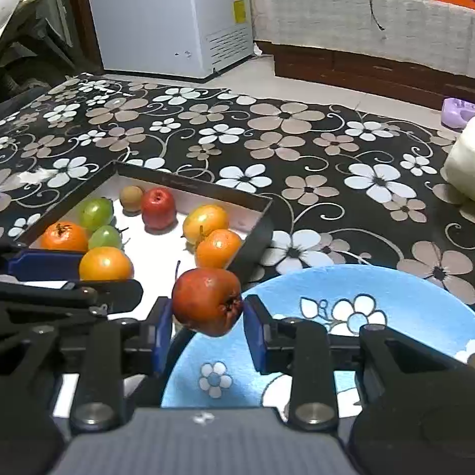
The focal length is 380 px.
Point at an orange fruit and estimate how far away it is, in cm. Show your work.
Pixel: (217, 250)
Edges: (203, 240), (231, 259)
Span in pixels = √((231 - 203)² + (259 - 240)²) = 34 px
Physical span ≈ 2.5 cm
Depth = focal length × physical span / span in pixels = 380 × 2.5 / 34 = 27.9 cm
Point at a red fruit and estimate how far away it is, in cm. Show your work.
Pixel: (206, 298)
Edges: (207, 268), (207, 335)
Span in pixels = 335 - 268 = 67 px
Physical span ≈ 2.6 cm
Depth = focal length × physical span / span in pixels = 380 × 2.6 / 67 = 14.7 cm
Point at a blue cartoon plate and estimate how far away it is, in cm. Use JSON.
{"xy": [214, 373], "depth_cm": 21.1}
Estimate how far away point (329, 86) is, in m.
1.727
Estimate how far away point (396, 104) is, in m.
1.510
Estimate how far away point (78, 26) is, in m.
2.095
